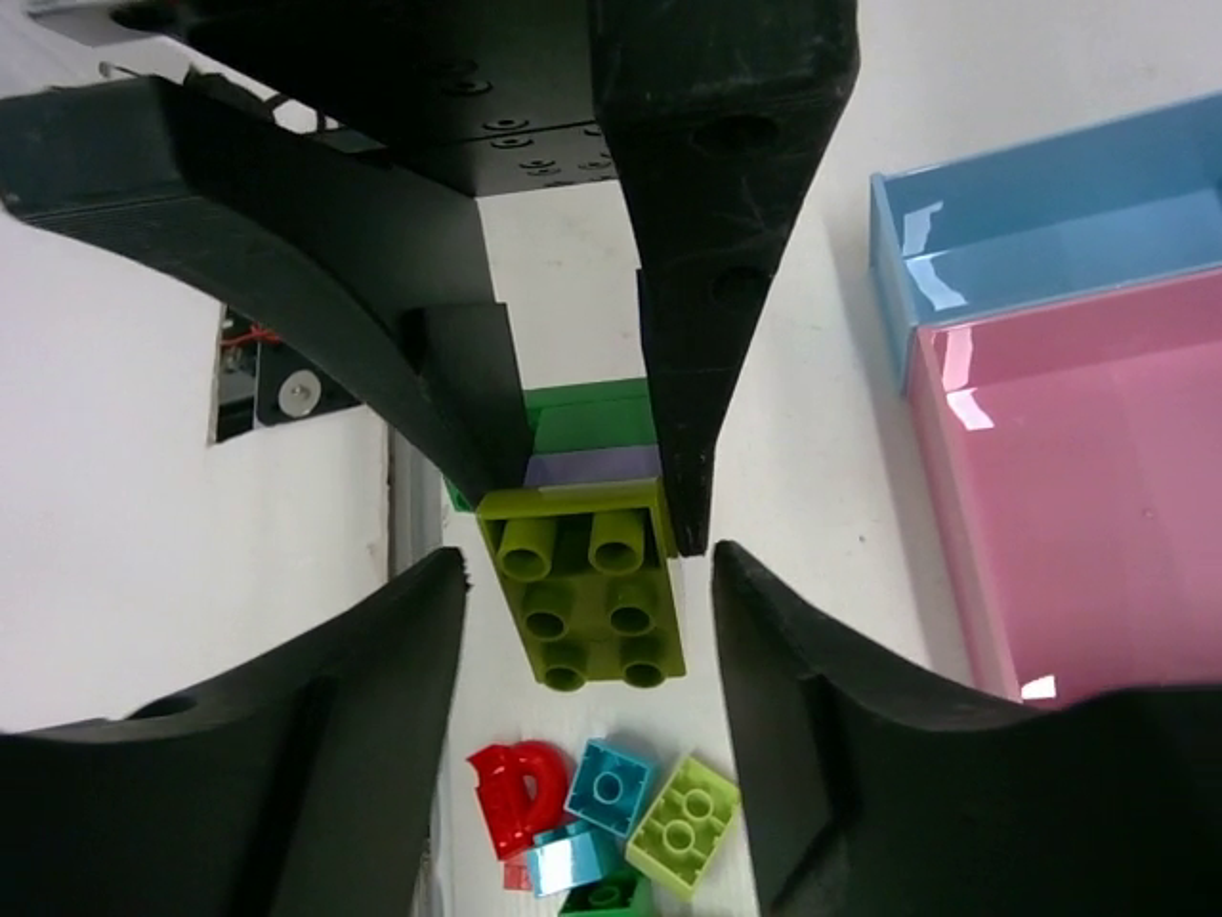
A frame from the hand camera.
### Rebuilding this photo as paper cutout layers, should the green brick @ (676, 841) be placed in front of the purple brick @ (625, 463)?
no

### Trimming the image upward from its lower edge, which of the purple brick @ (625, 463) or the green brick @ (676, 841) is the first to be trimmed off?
the green brick

